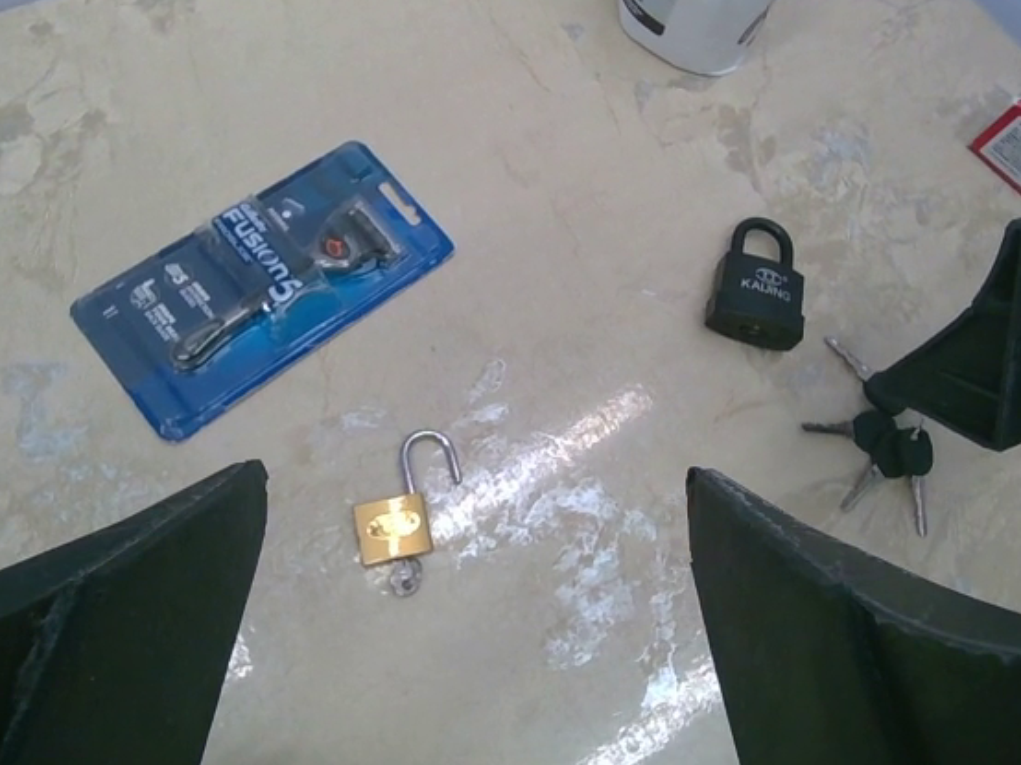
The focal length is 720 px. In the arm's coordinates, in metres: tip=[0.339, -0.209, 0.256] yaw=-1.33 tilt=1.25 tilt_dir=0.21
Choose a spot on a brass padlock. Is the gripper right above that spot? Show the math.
Brass padlock: at (393, 524)
Going straight down, the gripper lands at: (440, 599)
Offset right in the picture ≈ -0.026 m
Offset up in the picture ≈ 0.035 m
Picture right, in the arm's axes = (cos(yaw), sin(yaw)) = (cos(-1.33), sin(-1.33)) = (0.238, -0.971)
Picture up, in the arm's axes = (-sin(yaw), cos(yaw)) = (0.971, 0.238)
Move = offset right × picture right + offset up × picture up = -0.026 × (0.238, -0.971) + 0.035 × (0.971, 0.238) = (0.028, 0.034) m
Goal = tip + move = (0.339, -0.209) + (0.028, 0.034) = (0.367, -0.175) m
Length of the move = √(0.028² + 0.034²) = 0.044 m
Lined up (within 0.02 m)? 0.044 ≥ 0.02, so no
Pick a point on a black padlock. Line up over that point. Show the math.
Black padlock: at (756, 299)
Going straight down, the gripper lands at: (440, 599)
Offset right in the picture ≈ 0.181 m
Offset up in the picture ≈ 0.170 m
Picture right, in the arm's axes = (cos(yaw), sin(yaw)) = (cos(-1.33), sin(-1.33)) = (0.238, -0.971)
Picture up, in the arm's axes = (-sin(yaw), cos(yaw)) = (0.971, 0.238)
Move = offset right × picture right + offset up × picture up = 0.181 × (0.238, -0.971) + 0.170 × (0.971, 0.238) = (0.208, -0.135) m
Goal = tip + move = (0.339, -0.209) + (0.208, -0.135) = (0.547, -0.344) m
Length of the move = √(0.208² + (-0.135)²) = 0.248 m
Already lined up (within 0.02 m)? 0.248 ≥ 0.02, so no
